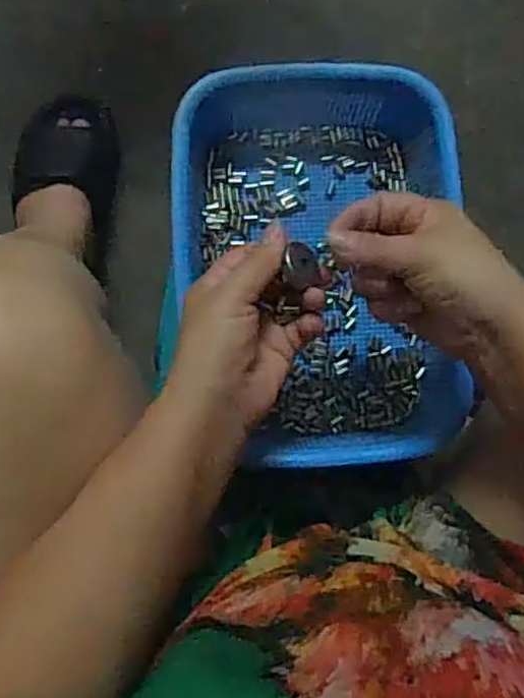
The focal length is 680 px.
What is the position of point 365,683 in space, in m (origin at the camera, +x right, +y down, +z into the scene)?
(0.049, 0.157, 0.321)

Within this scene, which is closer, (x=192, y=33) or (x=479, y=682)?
(x=479, y=682)

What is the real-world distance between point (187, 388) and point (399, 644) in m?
0.18

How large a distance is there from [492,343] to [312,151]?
0.26 m

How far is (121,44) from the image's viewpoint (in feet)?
2.99

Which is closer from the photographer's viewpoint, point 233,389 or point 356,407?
point 233,389

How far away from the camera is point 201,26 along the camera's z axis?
3.025 feet

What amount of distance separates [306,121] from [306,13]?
433mm

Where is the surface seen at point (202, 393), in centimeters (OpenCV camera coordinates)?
(-3.3, 2.5, 38.3)

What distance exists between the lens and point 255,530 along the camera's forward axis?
19.94 inches

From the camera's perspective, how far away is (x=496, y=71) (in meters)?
0.89

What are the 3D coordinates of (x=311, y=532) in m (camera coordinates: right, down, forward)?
(0.039, 0.140, 0.520)

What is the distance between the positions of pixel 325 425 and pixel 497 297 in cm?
20.4

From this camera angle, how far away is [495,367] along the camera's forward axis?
383 mm

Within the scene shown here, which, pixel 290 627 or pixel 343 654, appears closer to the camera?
pixel 343 654

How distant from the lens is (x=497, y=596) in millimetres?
431

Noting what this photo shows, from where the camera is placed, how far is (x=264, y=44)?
2.991 ft

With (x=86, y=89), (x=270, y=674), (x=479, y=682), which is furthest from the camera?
(x=86, y=89)

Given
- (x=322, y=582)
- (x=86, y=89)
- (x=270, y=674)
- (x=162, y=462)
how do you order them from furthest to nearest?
(x=86, y=89)
(x=322, y=582)
(x=162, y=462)
(x=270, y=674)

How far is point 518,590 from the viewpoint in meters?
0.43

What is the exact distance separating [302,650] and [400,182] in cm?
37.2

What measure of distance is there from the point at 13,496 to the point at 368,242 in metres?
0.24

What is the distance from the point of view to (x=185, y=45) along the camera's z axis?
3.018 feet
